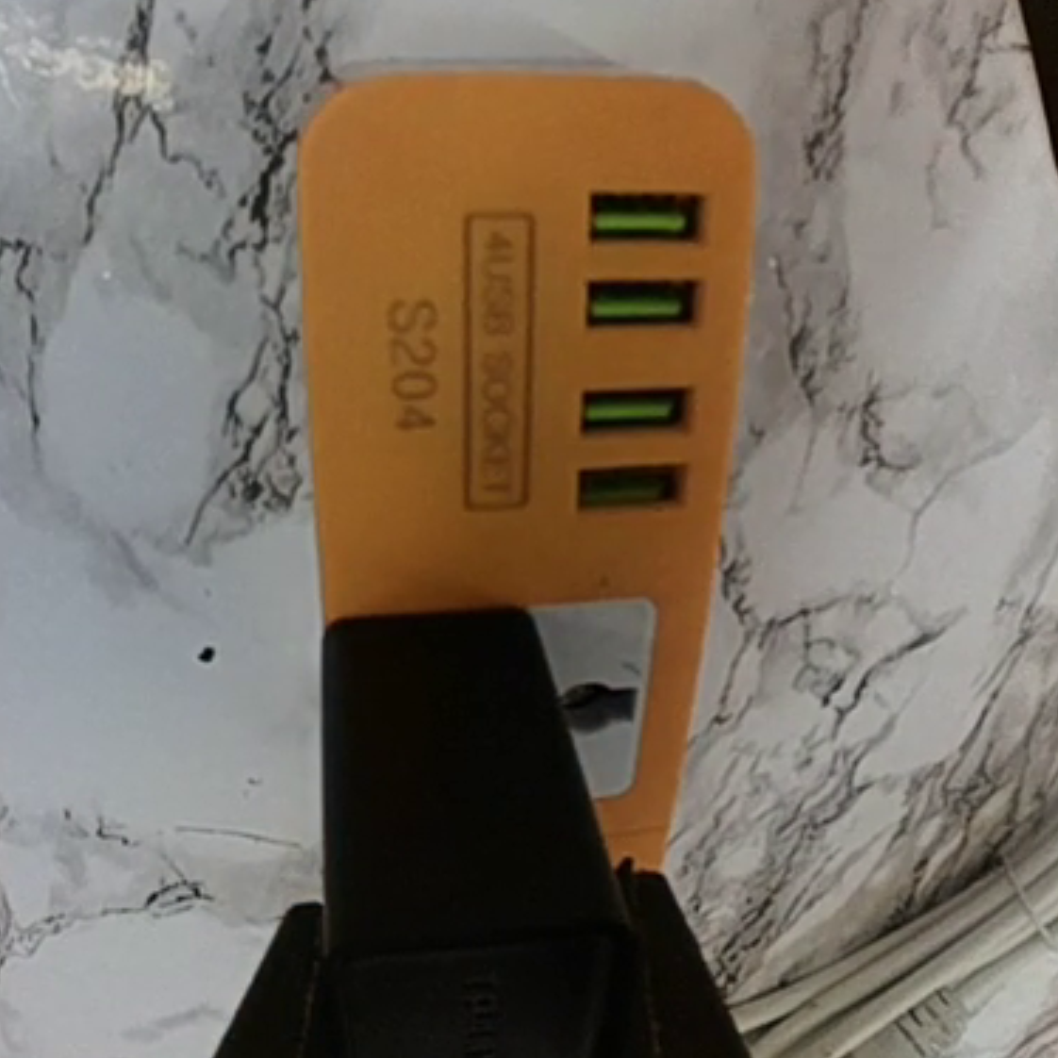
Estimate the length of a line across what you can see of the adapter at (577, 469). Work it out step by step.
Physical size ≈ 4.8 cm
Endpoints: (315, 469), (728, 469)
Apparent size = 728 − 315 = 413 px
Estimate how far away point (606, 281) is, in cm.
10.1
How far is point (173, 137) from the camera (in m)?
0.117
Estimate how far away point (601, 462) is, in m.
0.109
